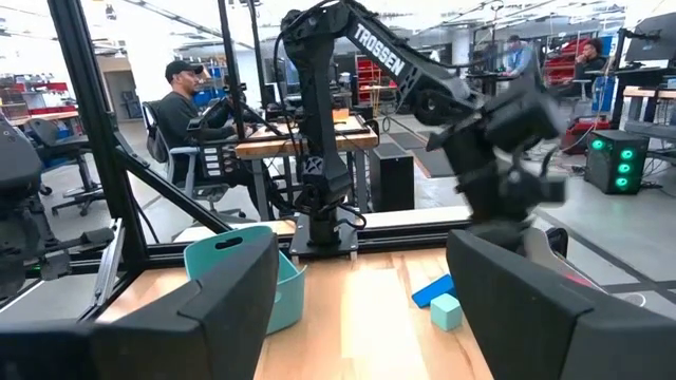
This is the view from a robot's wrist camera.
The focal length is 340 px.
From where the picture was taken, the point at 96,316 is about 52.9 cm away.
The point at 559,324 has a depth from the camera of 6.2 cm.
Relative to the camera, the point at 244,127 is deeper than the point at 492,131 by 168.3 cm.
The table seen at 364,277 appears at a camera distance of 56.3 cm.
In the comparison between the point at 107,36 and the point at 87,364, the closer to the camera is the point at 87,364.
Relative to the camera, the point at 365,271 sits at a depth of 57.7 cm.
